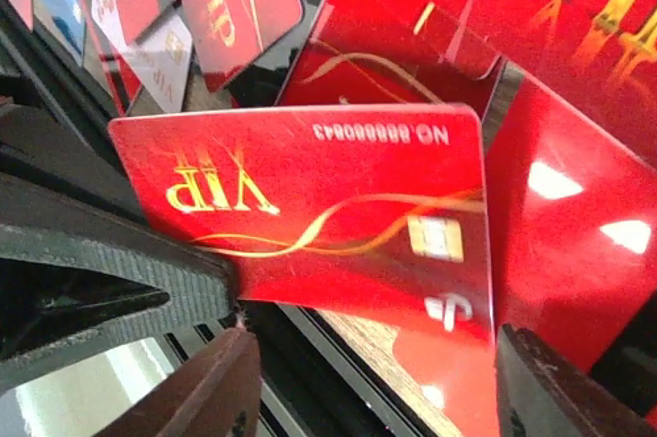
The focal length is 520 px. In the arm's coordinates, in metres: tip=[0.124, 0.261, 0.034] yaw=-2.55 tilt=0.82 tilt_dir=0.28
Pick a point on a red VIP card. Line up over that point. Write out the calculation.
Red VIP card: at (346, 209)
Going straight down, the gripper lands at: (442, 323)
Offset right in the image ≈ -0.016 m
Offset up in the image ≈ 0.024 m
Image right, in the arm's axes = (cos(yaw), sin(yaw)) = (cos(-2.55), sin(-2.55)) = (-0.830, -0.558)
Image up, in the arm's axes = (-sin(yaw), cos(yaw)) = (0.558, -0.830)
Move = offset right * image right + offset up * image up = -0.016 * (-0.830, -0.558) + 0.024 * (0.558, -0.830) = (0.027, -0.011) m
Goal = tip + move = (0.124, 0.261) + (0.027, -0.011) = (0.151, 0.250) m
Distance to move = sqrt(0.027^2 + (-0.011)^2) = 0.029 m
Already lined up (within 0.02 m)? 0.029 >= 0.02, so no
